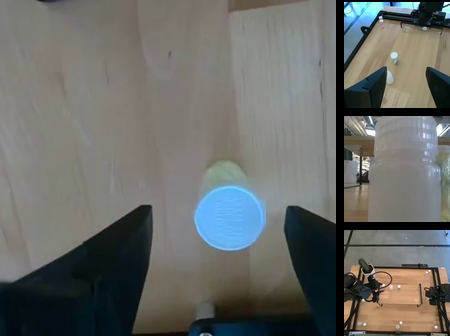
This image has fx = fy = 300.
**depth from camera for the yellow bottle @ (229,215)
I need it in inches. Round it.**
~5 inches.

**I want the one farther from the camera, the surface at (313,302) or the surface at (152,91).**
The surface at (152,91).

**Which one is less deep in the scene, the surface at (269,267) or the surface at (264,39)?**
The surface at (264,39).

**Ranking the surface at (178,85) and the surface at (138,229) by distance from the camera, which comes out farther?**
The surface at (178,85).

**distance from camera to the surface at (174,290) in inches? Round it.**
~8 inches.

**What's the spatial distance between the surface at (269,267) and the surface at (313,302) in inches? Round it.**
~4 inches.

